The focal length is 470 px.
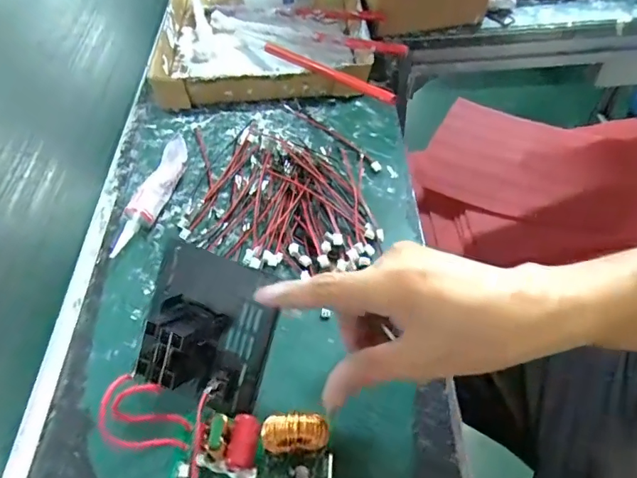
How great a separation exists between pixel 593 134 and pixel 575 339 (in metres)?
0.97

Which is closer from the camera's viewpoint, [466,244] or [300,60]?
[300,60]

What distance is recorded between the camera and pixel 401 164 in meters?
0.45

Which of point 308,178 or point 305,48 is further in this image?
point 305,48

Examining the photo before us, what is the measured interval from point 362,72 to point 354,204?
174 millimetres

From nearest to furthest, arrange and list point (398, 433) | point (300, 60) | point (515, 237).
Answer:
point (398, 433) → point (300, 60) → point (515, 237)

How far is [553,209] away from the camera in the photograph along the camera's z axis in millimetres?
1027

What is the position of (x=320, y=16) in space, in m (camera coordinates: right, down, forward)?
(0.003, -0.284, 0.602)

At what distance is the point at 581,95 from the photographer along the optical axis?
1169 millimetres

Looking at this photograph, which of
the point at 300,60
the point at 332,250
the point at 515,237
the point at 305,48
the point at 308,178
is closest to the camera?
the point at 332,250

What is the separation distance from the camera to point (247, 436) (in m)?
0.28

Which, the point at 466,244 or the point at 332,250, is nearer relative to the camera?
the point at 332,250

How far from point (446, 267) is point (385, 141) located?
0.24 m

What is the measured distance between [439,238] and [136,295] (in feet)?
2.45

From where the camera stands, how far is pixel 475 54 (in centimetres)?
61.3

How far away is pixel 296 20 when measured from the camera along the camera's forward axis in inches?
24.10

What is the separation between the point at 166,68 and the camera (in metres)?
0.55

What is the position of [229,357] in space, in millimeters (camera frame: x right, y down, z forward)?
(-57, 76, 302)

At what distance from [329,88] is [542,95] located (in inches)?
34.48

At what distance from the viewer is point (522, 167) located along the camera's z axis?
105.6 cm

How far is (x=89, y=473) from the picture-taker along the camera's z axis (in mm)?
293

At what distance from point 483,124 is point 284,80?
2.494 ft

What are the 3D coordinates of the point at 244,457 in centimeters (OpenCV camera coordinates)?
(-4.3, 12.6, 27.3)
